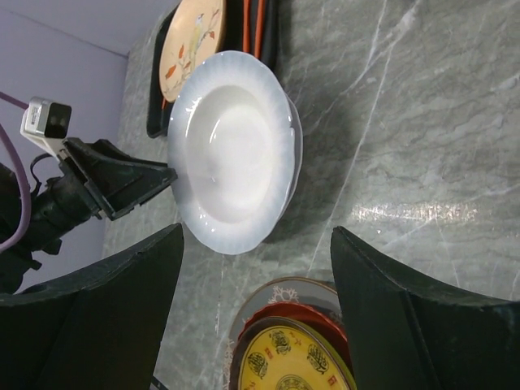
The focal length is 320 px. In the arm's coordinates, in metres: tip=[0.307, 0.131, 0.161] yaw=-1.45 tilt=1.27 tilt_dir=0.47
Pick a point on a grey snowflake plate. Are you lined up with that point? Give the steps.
Grey snowflake plate: pixel (307, 292)
Spot straight below the gripper: (404, 249)
Gap right in the picture ≈ -0.080 m
Gap up in the picture ≈ -0.035 m
Picture right, in the arm's axes = (cos(yaw), sin(yaw)) = (cos(-1.45), sin(-1.45)) = (0.121, -0.993)
Picture up, in the arm's axes = (-sin(yaw), cos(yaw)) = (0.993, 0.121)
Move = gap right × picture right + gap up × picture up = -0.080 × (0.121, -0.993) + (-0.035) × (0.993, 0.121) = (-0.044, 0.075) m
Goal = tip + move = (0.307, 0.131) + (-0.044, 0.075) = (0.263, 0.206) m
Distance to move = √((-0.044)² + 0.075²) = 0.087 m
Lined up (within 0.02 m)? 0.087 ≥ 0.02, so no
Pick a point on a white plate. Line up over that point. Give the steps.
White plate: pixel (230, 130)
Spot straight below the gripper: (404, 249)
Gap right in the picture ≈ -0.167 m
Gap up in the picture ≈ 0.141 m
Picture right, in the arm's axes = (cos(yaw), sin(yaw)) = (cos(-1.45), sin(-1.45)) = (0.121, -0.993)
Picture up, in the arm's axes = (-sin(yaw), cos(yaw)) = (0.993, 0.121)
Move = gap right × picture right + gap up × picture up = -0.167 × (0.121, -0.993) + 0.141 × (0.993, 0.121) = (0.120, 0.183) m
Goal = tip + move = (0.307, 0.131) + (0.120, 0.183) = (0.427, 0.314) m
Distance to move = √(0.120² + 0.183²) = 0.219 m
Already lined up (within 0.02 m)? 0.219 ≥ 0.02, so no
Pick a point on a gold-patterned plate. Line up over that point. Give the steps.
Gold-patterned plate: pixel (280, 355)
Spot straight below the gripper: (404, 249)
Gap right in the picture ≈ -0.112 m
Gap up in the picture ≈ -0.091 m
Picture right, in the arm's axes = (cos(yaw), sin(yaw)) = (cos(-1.45), sin(-1.45)) = (0.121, -0.993)
Picture up, in the arm's axes = (-sin(yaw), cos(yaw)) = (0.993, 0.121)
Move = gap right × picture right + gap up × picture up = -0.112 × (0.121, -0.993) + (-0.091) × (0.993, 0.121) = (-0.104, 0.100) m
Goal = tip + move = (0.307, 0.131) + (-0.104, 0.100) = (0.203, 0.231) m
Distance to move = √((-0.104)² + 0.100²) = 0.144 m
Already lined up (within 0.02 m)? 0.144 ≥ 0.02, so no
